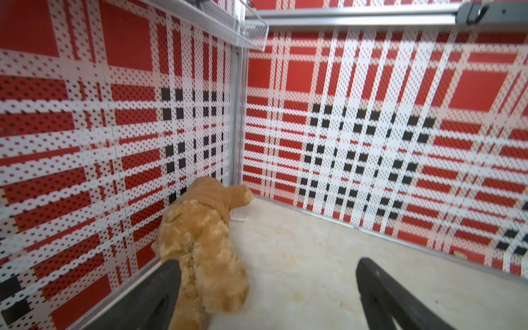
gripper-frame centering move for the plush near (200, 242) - left: 3.7in; down: 5.0in
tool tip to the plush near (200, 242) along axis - 5.0in
